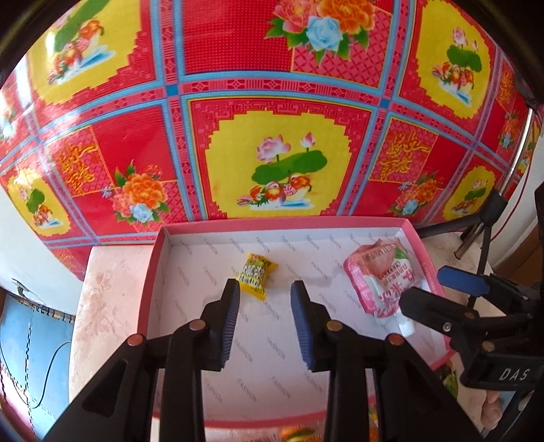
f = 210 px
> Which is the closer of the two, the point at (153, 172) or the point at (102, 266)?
the point at (153, 172)
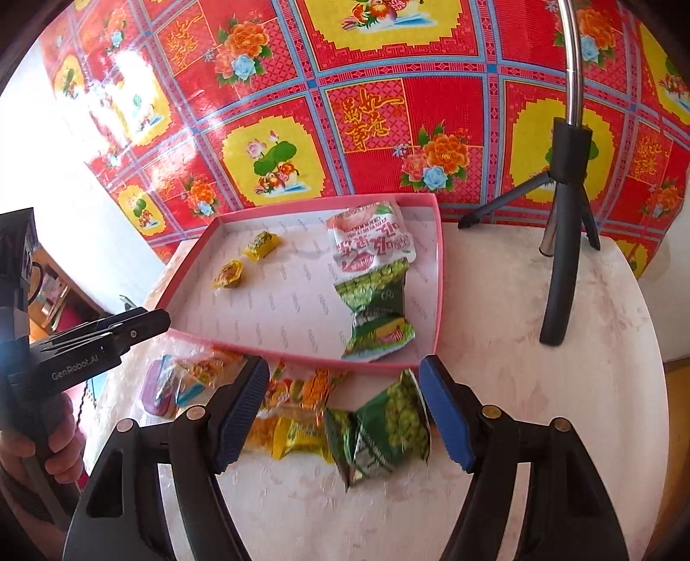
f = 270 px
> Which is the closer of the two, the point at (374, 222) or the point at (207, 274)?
the point at (374, 222)
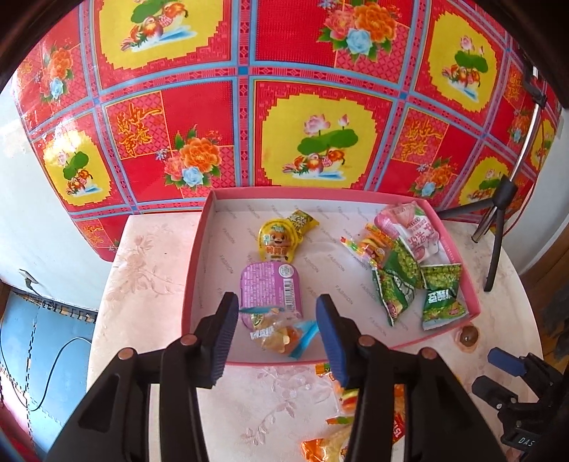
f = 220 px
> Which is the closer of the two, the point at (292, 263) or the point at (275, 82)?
the point at (275, 82)
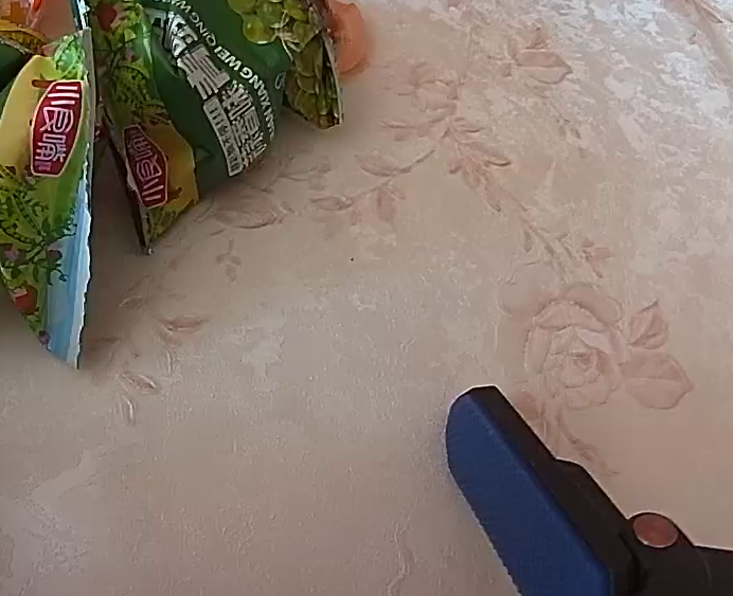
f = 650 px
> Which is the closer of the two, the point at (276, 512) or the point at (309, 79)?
the point at (276, 512)
